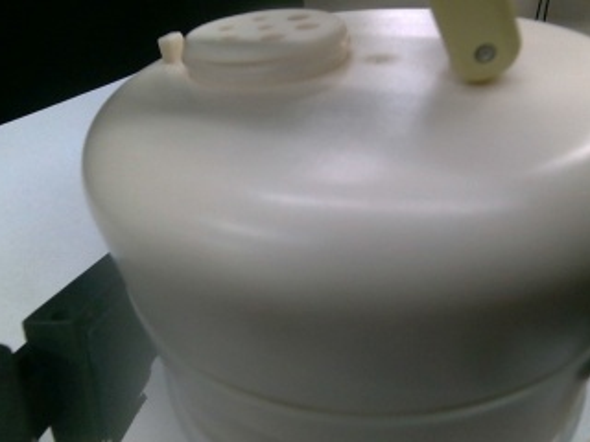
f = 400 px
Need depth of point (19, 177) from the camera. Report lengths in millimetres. 287 millimetres
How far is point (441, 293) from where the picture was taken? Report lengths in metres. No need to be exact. 0.04 metres
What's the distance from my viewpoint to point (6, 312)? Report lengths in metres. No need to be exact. 0.19 metres
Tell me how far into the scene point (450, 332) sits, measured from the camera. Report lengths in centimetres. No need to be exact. 4 centimetres
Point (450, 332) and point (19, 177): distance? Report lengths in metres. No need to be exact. 0.32 metres
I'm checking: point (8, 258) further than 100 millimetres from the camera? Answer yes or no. yes
